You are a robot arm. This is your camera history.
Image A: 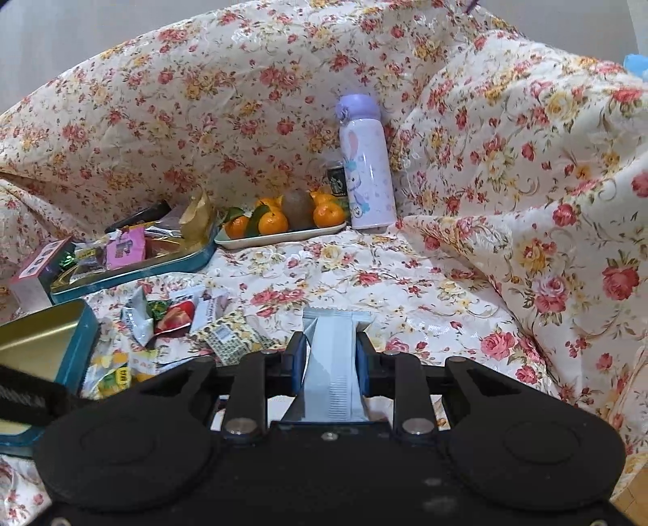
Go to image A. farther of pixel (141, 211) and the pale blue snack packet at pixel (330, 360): pixel (141, 211)
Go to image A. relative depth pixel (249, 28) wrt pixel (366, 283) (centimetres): 5.7
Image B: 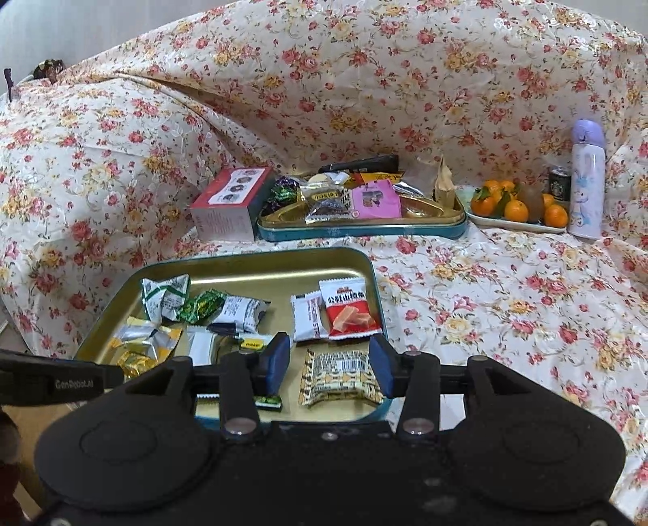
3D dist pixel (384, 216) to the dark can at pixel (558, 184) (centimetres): 32.7
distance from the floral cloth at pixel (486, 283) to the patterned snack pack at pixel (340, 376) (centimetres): 20.6
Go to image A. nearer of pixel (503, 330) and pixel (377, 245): pixel (503, 330)
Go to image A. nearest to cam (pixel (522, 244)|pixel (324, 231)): pixel (522, 244)
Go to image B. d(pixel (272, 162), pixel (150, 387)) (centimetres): 53.0
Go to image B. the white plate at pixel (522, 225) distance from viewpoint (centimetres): 37.5
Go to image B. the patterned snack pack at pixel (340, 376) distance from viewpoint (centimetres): 21.9
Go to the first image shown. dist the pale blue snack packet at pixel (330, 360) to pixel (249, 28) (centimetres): 48.0
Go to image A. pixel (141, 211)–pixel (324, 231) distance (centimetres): 33.4
